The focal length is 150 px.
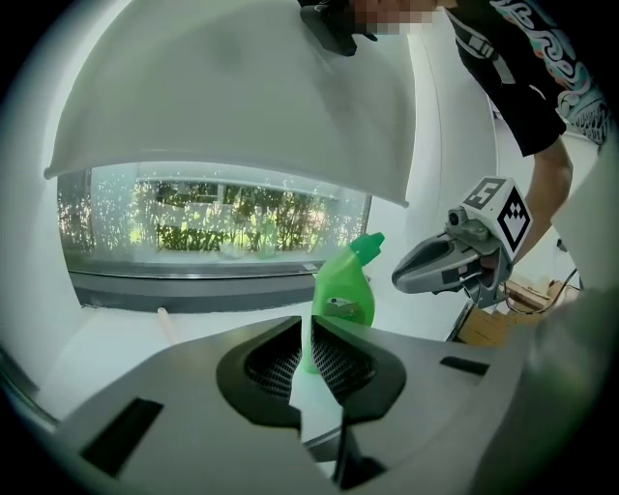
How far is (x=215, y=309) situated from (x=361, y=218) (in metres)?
0.559

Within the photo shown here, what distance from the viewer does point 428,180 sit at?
1.026ft

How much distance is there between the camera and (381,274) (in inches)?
18.37

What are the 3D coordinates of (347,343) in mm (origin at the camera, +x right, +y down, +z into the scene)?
(19, 49, 65)

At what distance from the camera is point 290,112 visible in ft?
0.553

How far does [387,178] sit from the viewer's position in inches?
10.95

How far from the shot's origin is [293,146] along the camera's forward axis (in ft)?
0.607

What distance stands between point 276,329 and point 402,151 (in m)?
0.427

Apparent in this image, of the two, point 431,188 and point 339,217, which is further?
point 339,217

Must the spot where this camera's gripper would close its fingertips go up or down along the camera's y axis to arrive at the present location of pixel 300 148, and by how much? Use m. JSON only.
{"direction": "up", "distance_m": 0.197}

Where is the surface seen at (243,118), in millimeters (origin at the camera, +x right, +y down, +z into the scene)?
(-88, -170, 146)

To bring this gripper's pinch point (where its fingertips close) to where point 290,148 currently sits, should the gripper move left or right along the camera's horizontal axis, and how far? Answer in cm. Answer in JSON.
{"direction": "left", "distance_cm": 3.5}

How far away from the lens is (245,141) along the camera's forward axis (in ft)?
0.514

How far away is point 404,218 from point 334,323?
42.2 centimetres

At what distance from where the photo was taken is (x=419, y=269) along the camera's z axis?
145 mm

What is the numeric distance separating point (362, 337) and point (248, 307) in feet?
1.197

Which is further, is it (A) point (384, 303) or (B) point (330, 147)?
(A) point (384, 303)

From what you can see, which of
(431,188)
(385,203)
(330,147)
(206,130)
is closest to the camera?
(206,130)

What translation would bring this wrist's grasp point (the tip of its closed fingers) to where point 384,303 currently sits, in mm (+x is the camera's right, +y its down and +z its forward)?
(249, 141, 345)

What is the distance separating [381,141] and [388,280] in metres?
0.403

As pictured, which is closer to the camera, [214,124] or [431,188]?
[214,124]

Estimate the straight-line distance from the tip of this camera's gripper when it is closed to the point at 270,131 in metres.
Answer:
0.227

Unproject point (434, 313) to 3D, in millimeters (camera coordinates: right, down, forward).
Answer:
(356, 191, 321)

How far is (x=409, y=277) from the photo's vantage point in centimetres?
14.4

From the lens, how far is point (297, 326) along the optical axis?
94 millimetres

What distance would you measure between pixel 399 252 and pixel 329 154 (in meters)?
0.359

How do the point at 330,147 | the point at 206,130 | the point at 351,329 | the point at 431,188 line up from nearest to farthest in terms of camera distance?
the point at 351,329, the point at 206,130, the point at 330,147, the point at 431,188
